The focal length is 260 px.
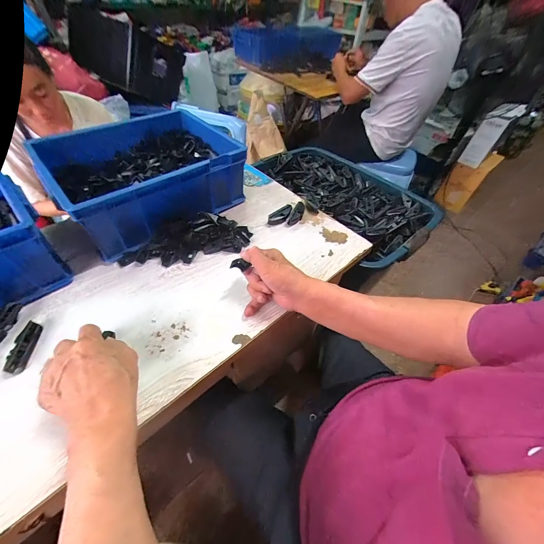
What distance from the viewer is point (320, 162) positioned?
882mm

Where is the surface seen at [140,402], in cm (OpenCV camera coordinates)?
(-16.7, 16.6, 32.5)

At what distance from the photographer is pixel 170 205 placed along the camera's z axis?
48.1 cm

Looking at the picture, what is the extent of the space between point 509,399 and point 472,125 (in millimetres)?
1955

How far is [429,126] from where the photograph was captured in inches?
66.38

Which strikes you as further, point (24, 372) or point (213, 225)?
point (213, 225)

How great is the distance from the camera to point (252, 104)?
5.351 ft

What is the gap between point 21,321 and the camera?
1.266 ft

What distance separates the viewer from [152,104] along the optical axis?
73.99 inches

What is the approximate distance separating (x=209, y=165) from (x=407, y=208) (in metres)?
0.575

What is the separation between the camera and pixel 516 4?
127.3 cm

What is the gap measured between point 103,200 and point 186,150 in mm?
282

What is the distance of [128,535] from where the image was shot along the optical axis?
0.704 ft

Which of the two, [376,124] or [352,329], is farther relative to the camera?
[376,124]

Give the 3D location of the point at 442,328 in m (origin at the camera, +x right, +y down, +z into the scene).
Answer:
(0.216, 0.072, 0.324)

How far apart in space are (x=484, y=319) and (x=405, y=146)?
4.218 feet

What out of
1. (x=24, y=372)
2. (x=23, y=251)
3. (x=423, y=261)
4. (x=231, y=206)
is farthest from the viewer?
(x=423, y=261)

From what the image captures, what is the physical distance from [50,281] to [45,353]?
0.122 meters

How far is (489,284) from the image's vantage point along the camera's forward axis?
1456 mm

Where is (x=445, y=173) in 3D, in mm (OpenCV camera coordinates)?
(1290, -734, 1909)

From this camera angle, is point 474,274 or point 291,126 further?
point 291,126

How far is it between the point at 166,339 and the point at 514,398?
392 mm

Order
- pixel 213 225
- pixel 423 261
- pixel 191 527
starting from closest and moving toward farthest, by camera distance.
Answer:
pixel 213 225, pixel 191 527, pixel 423 261
